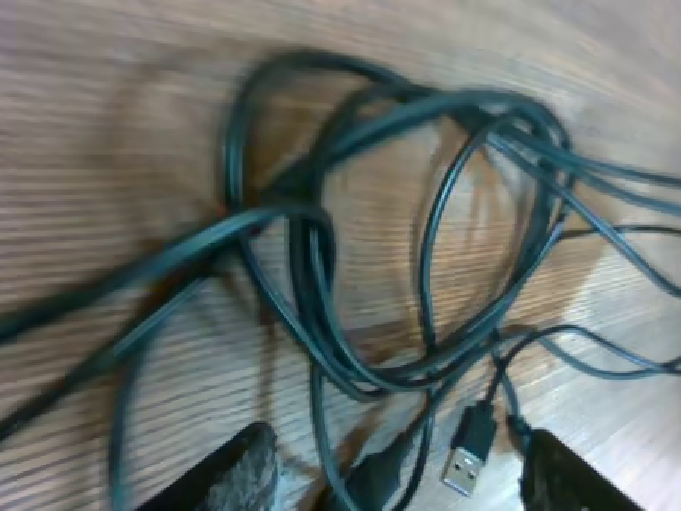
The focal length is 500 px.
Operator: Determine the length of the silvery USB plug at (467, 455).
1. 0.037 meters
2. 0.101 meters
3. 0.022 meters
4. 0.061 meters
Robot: 1.
